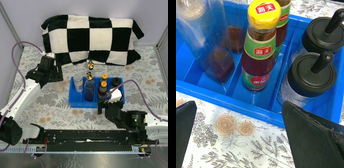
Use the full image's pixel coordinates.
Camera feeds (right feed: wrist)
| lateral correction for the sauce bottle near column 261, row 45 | right |
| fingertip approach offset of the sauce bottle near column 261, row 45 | 68 millimetres |
